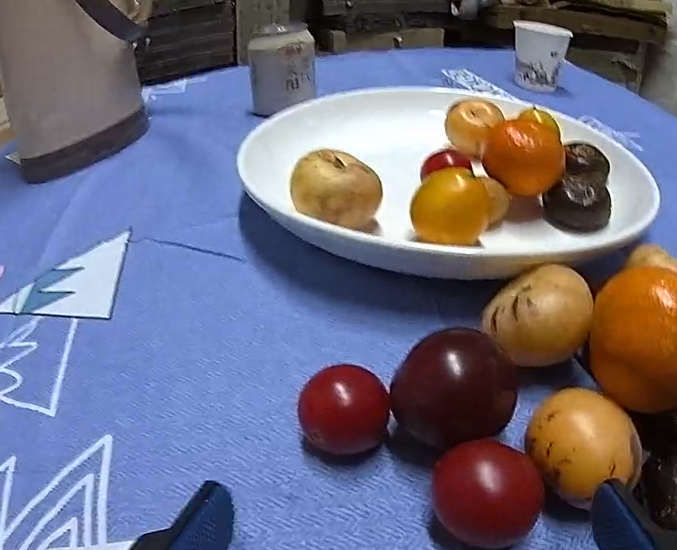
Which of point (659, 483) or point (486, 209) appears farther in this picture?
point (486, 209)

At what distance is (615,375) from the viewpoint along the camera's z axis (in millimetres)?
121

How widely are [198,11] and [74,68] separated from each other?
1.030 meters

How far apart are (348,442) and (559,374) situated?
9.1cm

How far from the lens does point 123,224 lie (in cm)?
30.2

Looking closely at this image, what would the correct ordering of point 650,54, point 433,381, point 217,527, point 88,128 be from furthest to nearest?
point 650,54 > point 88,128 > point 433,381 > point 217,527

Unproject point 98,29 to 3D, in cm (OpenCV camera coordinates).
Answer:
(-23.7, -24.3, 36.5)

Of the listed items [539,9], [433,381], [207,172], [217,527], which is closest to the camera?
[217,527]

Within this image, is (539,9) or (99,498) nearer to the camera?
(99,498)

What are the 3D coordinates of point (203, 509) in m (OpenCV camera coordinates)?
(-0.034, 0.053, 0.097)

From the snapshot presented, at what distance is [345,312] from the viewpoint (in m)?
0.209

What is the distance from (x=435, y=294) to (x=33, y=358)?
0.680 feet

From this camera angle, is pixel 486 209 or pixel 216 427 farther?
pixel 486 209

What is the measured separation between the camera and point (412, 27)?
1.329 metres

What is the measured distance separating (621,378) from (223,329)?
163 millimetres

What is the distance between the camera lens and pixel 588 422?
0.115 meters

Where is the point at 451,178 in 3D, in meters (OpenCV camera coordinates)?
(0.051, -0.045, 0.210)

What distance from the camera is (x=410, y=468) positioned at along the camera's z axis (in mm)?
144

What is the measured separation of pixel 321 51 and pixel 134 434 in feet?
4.970

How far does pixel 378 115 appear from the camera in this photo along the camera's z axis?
367 mm

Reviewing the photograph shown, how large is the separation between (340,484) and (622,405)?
0.095m

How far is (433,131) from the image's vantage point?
0.363 meters

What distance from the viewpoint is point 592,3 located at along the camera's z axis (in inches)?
47.50
